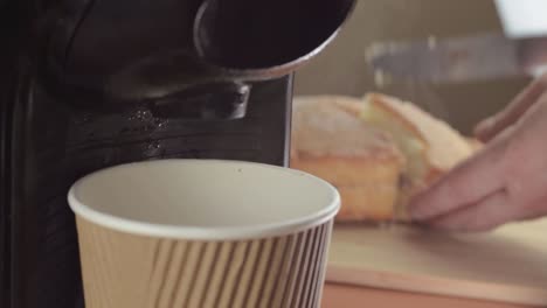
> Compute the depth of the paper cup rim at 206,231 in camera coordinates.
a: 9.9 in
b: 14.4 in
b: 14.4 in
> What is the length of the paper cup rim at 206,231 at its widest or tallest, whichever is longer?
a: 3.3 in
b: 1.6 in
a: 3.3 in
